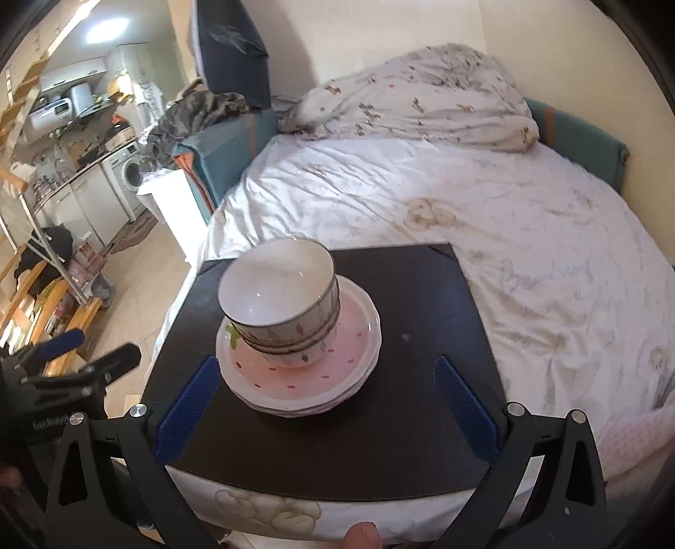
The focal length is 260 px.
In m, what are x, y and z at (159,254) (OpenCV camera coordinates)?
(-1.159, -0.180, 1.523)

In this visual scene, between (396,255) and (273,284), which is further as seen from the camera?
(396,255)

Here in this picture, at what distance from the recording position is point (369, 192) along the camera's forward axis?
0.609 meters

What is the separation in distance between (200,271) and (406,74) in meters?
1.379

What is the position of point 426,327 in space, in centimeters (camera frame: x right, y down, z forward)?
(13.3, 6.2, 32.4)

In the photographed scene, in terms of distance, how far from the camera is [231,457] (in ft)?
0.755

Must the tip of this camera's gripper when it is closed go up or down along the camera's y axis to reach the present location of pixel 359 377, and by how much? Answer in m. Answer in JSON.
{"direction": "down", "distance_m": 0.059}

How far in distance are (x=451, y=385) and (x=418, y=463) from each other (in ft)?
0.609

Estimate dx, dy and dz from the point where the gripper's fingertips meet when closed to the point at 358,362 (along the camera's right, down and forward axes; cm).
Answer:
(3.3, 4.9, 13.4)

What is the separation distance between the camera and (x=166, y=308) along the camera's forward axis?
44.27 inches

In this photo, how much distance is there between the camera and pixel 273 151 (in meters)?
1.018

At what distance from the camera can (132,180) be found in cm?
201.7

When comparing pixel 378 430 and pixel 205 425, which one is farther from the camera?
pixel 205 425

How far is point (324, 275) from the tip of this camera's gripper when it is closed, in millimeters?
110

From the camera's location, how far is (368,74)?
98.6 cm

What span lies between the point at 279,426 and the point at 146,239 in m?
2.156

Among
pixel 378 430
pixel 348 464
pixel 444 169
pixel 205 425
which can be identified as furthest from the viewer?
pixel 444 169

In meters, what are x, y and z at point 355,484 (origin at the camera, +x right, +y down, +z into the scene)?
(0.029, 0.201, 0.198)

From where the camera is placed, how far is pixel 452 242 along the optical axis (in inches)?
17.03

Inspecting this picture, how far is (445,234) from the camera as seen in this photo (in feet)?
1.484

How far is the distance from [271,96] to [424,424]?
178.8 cm

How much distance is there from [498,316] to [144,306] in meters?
1.515

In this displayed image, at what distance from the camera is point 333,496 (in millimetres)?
190

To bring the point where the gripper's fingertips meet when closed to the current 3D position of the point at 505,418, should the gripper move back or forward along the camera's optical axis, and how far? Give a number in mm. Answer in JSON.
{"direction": "back", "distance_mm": 70}

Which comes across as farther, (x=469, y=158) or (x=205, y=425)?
(x=469, y=158)

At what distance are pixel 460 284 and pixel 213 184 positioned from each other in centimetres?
65.0

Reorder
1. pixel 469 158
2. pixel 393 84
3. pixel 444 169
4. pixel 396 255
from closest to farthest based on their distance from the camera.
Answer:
pixel 396 255, pixel 444 169, pixel 469 158, pixel 393 84
